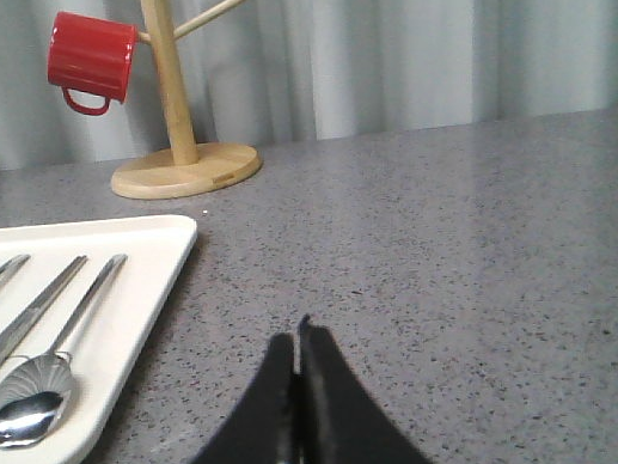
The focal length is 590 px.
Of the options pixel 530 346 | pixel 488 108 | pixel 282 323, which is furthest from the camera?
pixel 488 108

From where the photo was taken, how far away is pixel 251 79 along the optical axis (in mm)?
645

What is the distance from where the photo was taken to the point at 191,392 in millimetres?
274

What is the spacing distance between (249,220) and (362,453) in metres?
0.392

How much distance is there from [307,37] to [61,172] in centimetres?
30.8

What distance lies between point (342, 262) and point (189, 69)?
0.365 meters

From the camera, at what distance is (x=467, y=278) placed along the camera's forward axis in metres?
0.344

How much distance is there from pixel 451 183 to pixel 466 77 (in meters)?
0.206

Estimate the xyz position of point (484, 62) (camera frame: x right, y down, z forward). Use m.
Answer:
(0.189, -0.183, 0.640)

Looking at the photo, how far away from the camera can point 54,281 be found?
1.270 feet

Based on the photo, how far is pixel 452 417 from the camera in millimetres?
243

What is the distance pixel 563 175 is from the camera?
481mm

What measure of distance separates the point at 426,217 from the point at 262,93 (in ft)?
0.983

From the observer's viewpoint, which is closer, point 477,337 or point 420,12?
point 477,337

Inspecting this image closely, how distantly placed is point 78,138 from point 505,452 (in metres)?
0.604

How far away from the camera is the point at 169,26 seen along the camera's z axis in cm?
53.3

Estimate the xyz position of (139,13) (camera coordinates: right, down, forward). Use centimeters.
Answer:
(-18.3, -23.5, 62.5)

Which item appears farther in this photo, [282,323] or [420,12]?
[420,12]

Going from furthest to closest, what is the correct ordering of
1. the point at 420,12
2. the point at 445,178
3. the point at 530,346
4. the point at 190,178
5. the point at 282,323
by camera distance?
1. the point at 420,12
2. the point at 190,178
3. the point at 445,178
4. the point at 282,323
5. the point at 530,346

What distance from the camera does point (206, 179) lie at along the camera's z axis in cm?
53.2

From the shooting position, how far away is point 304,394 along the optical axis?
0.090 m

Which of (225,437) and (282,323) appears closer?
(225,437)

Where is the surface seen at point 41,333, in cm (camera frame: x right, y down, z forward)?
(-15.3, 5.8, 33.5)
